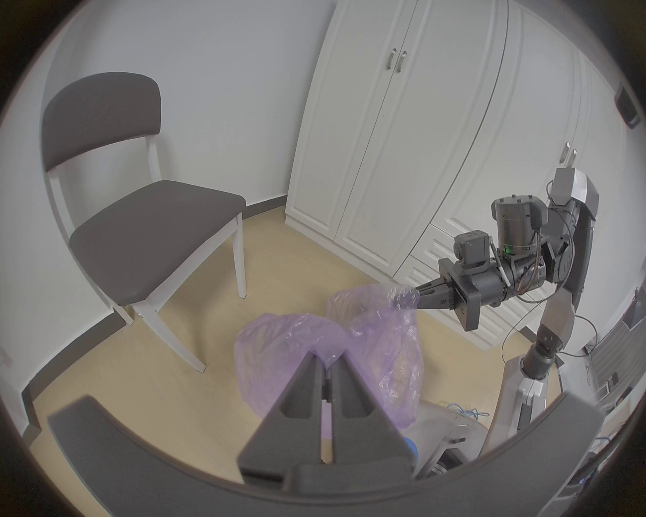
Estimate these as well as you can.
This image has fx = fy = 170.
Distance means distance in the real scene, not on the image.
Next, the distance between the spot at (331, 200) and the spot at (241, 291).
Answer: Straight line: 64.3 cm.
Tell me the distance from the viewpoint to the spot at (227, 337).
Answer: Roughly 55.6 cm.
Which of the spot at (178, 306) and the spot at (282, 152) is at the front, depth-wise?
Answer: That would be the spot at (178, 306).
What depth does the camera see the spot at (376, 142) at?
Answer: The spot at (376, 142) sits about 65.7 cm away.
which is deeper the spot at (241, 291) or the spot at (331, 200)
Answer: It would be the spot at (331, 200).
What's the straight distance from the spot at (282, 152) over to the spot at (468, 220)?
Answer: Best guess: 115.4 cm.
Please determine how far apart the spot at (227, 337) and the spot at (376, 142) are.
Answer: Approximately 99.4 cm.
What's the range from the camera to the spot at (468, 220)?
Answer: 58.8 cm from the camera.
